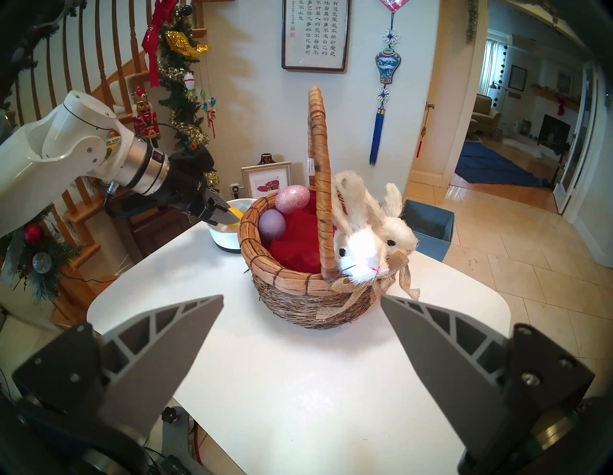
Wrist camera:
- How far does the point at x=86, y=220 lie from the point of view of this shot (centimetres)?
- 104.2 centimetres, roughly.
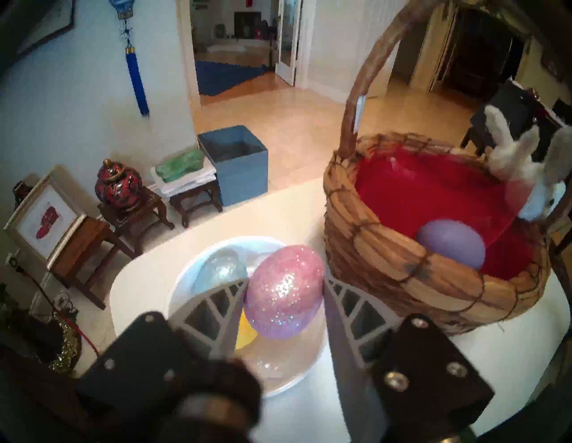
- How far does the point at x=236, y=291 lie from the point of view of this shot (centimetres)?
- 10.8 centimetres, roughly.
